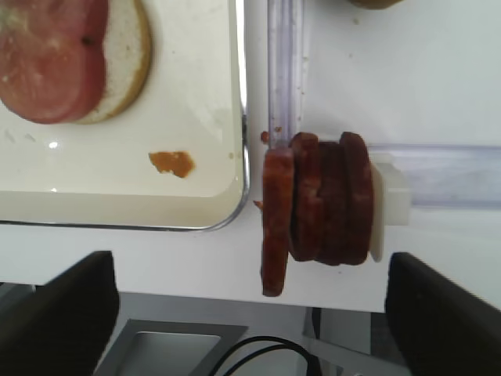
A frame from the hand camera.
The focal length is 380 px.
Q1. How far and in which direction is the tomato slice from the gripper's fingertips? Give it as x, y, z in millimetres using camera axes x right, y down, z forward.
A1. (-96, -87, 67)

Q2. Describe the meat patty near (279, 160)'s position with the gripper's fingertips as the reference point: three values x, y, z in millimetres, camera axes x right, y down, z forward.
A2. (11, -39, 31)

